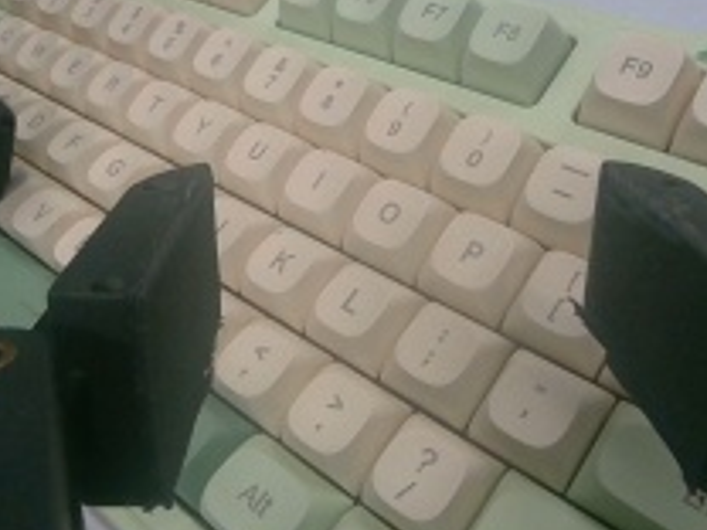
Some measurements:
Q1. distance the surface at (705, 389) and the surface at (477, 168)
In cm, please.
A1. approx. 7 centimeters

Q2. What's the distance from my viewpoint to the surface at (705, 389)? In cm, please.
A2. approx. 8 centimeters

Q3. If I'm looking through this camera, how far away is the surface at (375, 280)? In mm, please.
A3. approx. 138 millimeters

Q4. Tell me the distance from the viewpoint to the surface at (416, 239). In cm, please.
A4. approx. 14 centimeters

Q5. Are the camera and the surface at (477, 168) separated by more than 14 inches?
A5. no

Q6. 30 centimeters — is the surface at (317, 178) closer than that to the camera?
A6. yes

